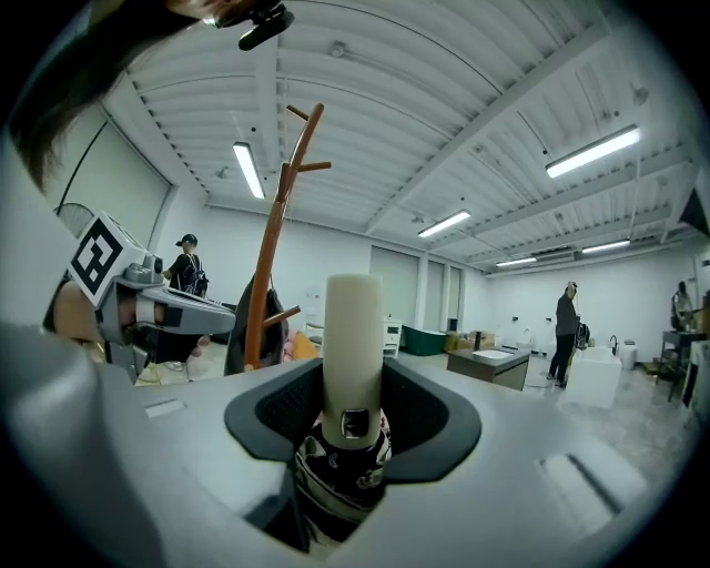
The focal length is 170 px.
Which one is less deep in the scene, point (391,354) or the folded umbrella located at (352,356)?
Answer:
folded umbrella located at (352,356)
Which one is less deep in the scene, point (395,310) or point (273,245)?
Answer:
point (273,245)
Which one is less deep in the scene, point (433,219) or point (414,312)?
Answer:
point (433,219)
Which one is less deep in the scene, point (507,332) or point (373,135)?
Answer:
point (373,135)
